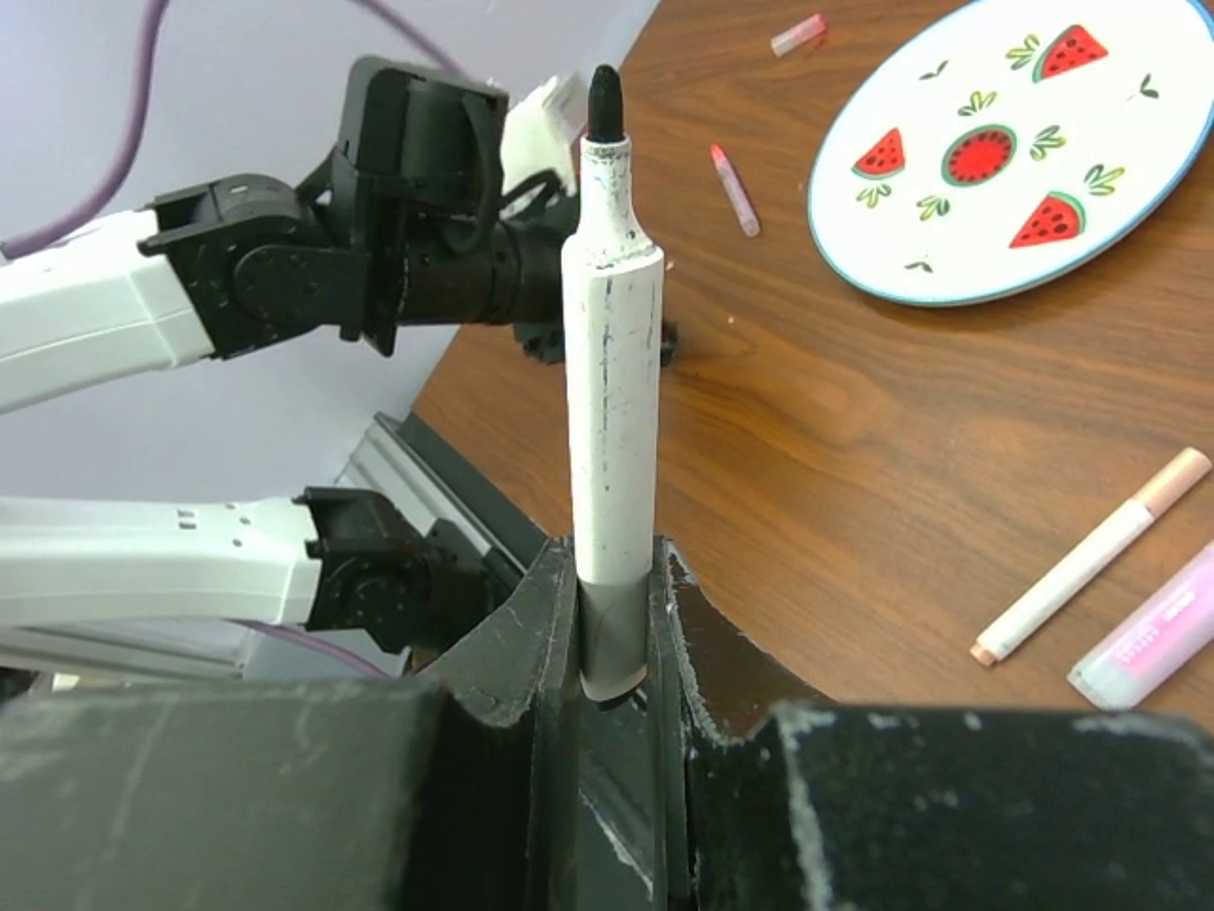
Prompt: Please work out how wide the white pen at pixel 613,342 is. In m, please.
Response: 0.012

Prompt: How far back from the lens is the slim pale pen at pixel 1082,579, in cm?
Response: 31.1

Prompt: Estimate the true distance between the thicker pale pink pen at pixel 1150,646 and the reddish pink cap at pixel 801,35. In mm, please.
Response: 474

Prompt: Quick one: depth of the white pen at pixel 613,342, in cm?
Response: 9.5

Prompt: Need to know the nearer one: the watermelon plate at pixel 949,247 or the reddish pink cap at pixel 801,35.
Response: watermelon plate

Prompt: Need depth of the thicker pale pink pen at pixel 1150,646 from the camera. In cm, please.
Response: 28.2

